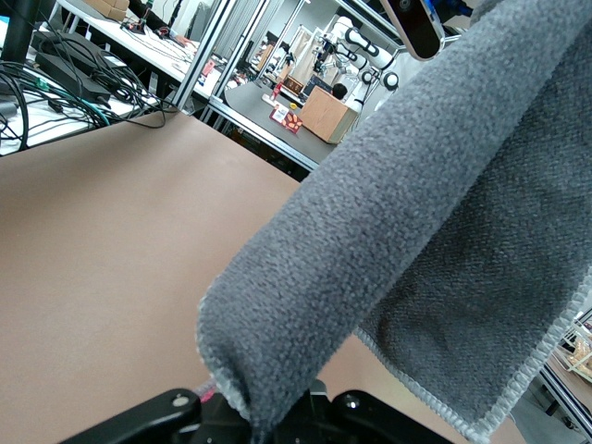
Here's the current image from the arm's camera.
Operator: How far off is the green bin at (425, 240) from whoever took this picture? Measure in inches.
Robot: Not in this picture.
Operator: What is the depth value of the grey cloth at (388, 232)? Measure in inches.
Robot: 4 inches.
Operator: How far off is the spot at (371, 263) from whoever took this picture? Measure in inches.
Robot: 4 inches.
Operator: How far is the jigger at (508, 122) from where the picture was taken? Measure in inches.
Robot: No jigger in view.
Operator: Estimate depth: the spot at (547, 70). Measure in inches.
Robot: 4 inches.
